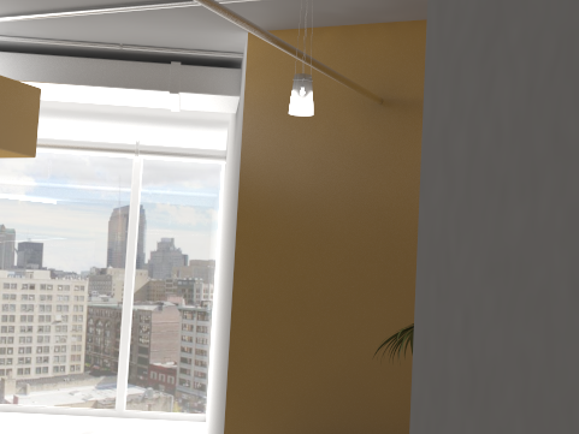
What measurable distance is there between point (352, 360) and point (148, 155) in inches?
271

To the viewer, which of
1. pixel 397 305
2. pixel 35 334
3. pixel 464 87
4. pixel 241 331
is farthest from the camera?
pixel 35 334

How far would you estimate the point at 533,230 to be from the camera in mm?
1182

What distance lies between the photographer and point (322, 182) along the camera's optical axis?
9.55 m

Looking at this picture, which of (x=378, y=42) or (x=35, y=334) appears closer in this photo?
(x=378, y=42)

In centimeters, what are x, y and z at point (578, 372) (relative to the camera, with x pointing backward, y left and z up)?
(-102, -27, -15)

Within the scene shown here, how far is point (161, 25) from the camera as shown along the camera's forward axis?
32.7 ft

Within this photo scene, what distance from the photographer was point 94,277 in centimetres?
1766

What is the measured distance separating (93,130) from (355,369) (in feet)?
27.8

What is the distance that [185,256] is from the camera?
1784 cm

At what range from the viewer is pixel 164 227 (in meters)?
17.8

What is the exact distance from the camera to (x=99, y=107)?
47.3 feet

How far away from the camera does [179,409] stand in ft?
57.8

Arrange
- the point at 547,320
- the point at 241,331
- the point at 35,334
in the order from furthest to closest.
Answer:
the point at 35,334, the point at 241,331, the point at 547,320

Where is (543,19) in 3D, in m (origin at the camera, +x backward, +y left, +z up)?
(-1.19, -0.28, 0.22)

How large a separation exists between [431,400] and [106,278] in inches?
646

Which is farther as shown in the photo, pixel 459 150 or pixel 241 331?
pixel 241 331

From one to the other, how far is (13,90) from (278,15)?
278cm

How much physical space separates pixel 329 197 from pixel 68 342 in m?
9.25

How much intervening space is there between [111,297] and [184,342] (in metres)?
1.42

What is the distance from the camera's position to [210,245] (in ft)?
58.7

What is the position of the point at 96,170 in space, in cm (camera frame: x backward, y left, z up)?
(-1782, 323, 79)

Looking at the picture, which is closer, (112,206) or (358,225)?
(358,225)
